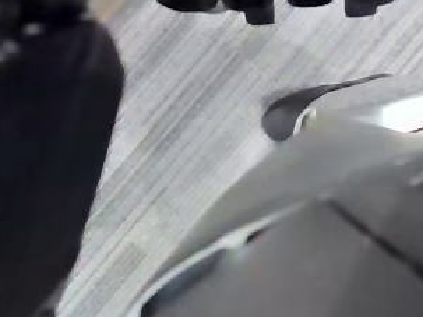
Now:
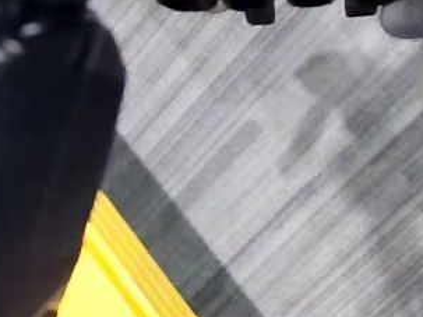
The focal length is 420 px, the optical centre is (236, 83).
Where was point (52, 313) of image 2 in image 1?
on the gripper
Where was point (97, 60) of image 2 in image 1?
on the gripper
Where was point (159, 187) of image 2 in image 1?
hidden
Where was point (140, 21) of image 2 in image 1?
hidden
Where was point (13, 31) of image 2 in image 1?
on the gripper
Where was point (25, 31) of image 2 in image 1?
on the gripper
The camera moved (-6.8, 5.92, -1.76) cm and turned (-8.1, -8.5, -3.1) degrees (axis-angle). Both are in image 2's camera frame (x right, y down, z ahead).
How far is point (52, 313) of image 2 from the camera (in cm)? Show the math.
Same point in image 1: it moves with the camera, so can't triangulate
Depth ≈ 7.2 cm
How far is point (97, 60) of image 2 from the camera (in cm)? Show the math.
Same point in image 1: it moves with the camera, so can't triangulate
Depth ≈ 5.9 cm
